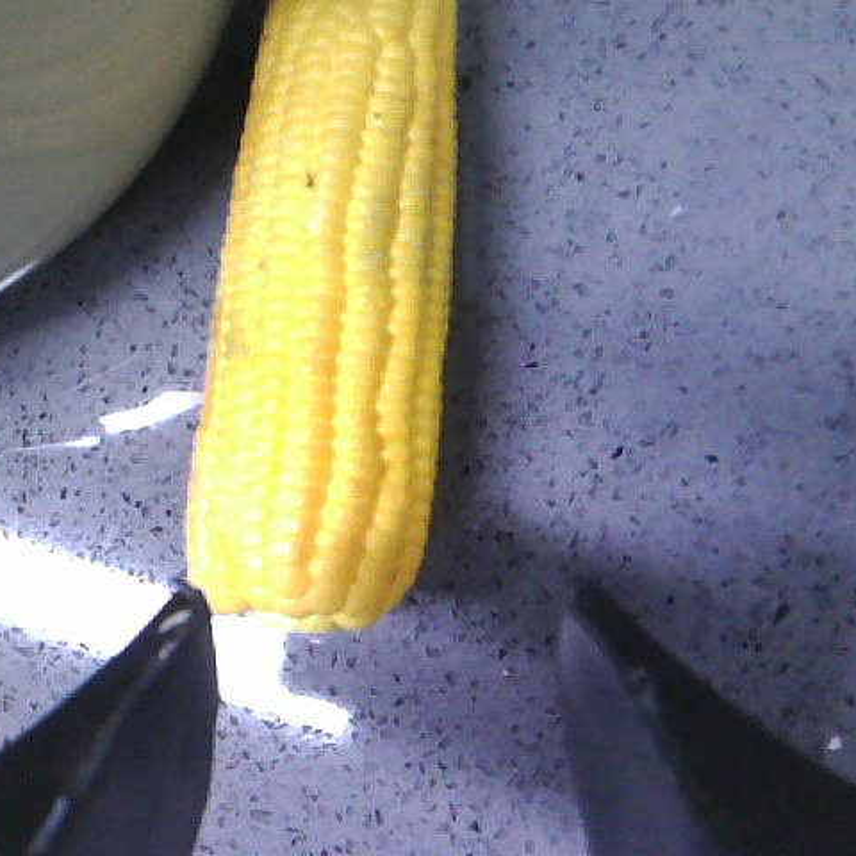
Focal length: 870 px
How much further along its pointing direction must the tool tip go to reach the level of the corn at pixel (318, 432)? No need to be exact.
Still 2 inches.
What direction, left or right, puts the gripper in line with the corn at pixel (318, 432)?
The corn at pixel (318, 432)? left.
